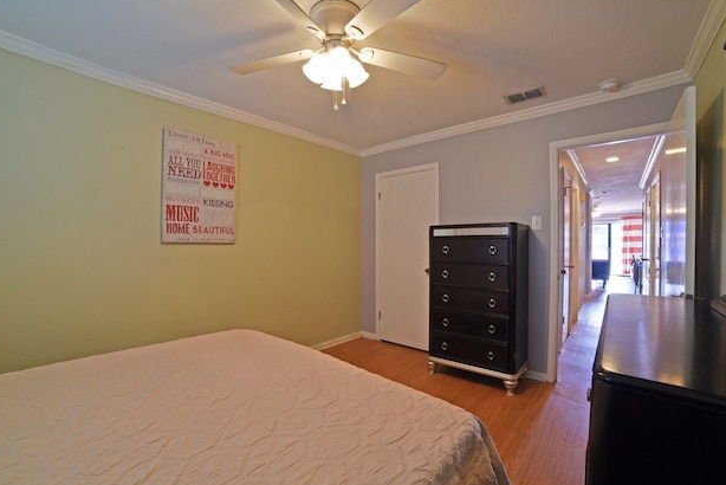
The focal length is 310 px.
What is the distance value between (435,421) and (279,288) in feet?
7.36

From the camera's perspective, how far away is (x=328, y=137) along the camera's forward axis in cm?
336

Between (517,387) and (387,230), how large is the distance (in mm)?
2014

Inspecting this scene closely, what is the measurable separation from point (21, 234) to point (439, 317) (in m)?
2.88

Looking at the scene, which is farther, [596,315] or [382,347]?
[596,315]

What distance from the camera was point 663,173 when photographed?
228cm

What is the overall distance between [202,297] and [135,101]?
1.48 m

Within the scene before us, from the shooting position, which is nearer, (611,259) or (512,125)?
(512,125)

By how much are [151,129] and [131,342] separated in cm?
149

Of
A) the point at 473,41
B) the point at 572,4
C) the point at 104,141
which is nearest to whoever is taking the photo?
the point at 572,4

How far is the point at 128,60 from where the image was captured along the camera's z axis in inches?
77.0

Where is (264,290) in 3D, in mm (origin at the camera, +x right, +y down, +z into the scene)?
(-906, 442, 2872)

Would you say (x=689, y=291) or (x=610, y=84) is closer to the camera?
(x=689, y=291)

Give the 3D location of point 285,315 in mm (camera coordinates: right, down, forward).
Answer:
(-752, 709, 3034)

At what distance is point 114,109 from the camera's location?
2093 millimetres

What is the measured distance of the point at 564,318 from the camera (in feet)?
11.5

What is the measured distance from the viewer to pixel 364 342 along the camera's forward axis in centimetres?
366

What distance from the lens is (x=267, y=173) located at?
2.90 metres

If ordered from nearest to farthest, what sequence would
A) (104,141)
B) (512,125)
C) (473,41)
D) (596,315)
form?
1. (473,41)
2. (104,141)
3. (512,125)
4. (596,315)

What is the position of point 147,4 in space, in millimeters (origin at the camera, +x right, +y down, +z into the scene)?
(-1024, -1132, 1499)

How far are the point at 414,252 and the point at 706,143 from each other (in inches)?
90.5

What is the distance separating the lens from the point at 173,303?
91.3 inches

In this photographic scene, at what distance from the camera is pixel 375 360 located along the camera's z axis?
3112 millimetres
